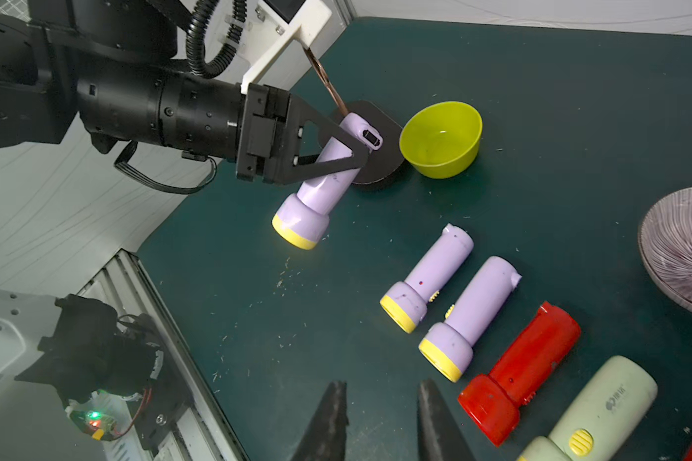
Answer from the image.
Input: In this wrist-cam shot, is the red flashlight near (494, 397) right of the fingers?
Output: Yes.
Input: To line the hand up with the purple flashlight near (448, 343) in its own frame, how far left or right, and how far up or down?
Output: It's 2.6 inches to the right and 6.2 inches down.
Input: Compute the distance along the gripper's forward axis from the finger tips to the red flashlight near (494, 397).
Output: That'd be 4.9 inches.
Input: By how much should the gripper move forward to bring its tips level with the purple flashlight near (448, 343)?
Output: 6.6 inches in the pointing direction.
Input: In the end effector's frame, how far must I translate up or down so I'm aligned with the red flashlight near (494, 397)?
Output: In the gripper's frame, the vertical correction needed to align with the red flashlight near (494, 397) is 6.7 inches down.
